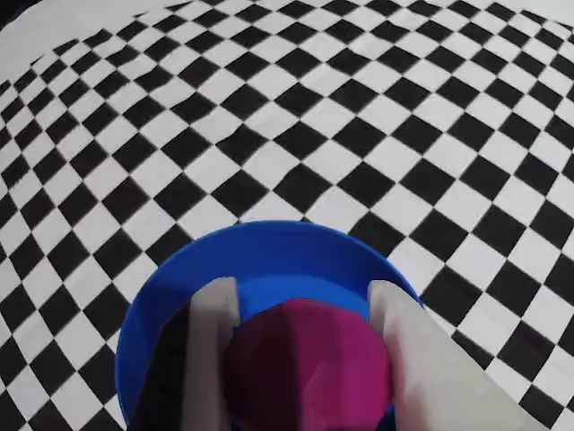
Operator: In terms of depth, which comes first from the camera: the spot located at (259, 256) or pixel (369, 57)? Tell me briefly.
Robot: The spot located at (259, 256), it seems.
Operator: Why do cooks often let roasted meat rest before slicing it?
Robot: Resting helps the meat hold on to its juices when it is cut.
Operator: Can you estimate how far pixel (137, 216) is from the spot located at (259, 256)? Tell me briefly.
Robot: Straight line: 7.3 cm.
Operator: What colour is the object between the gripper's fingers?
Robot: Dark pink or magenta.
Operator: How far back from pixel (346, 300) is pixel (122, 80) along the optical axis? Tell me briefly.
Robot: Looks like 7.8 cm.
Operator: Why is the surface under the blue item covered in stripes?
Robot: It isn't striped; the surface has a black and white checkered pattern.
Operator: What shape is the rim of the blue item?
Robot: The rim of the blue item is round.
